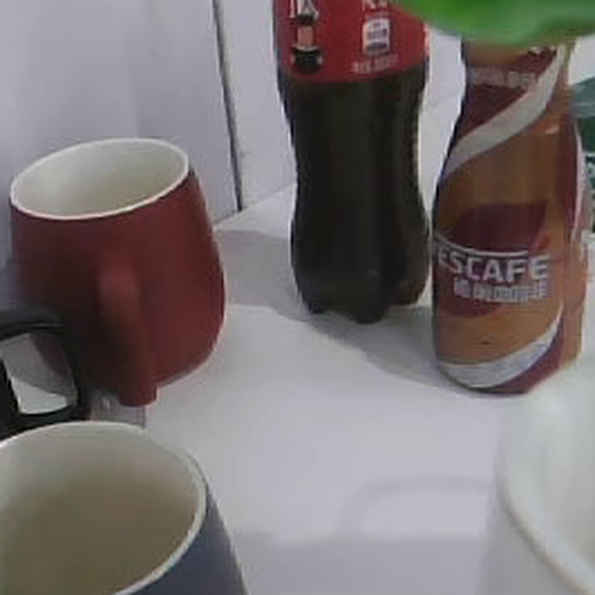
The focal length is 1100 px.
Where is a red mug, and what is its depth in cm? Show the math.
Position in the image: (115, 249)
Endpoints: (27, 296), (215, 247)
Apparent size = √((215 - 27)² + (296 - 247)²) = 194 px
True size ≈ 8.3 cm
Depth = focal length × true size / apparent size = 1100 × 8.3 / 194 = 47.1 cm
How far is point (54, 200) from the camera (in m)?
0.490
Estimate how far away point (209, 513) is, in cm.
28.9
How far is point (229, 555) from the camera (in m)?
0.303
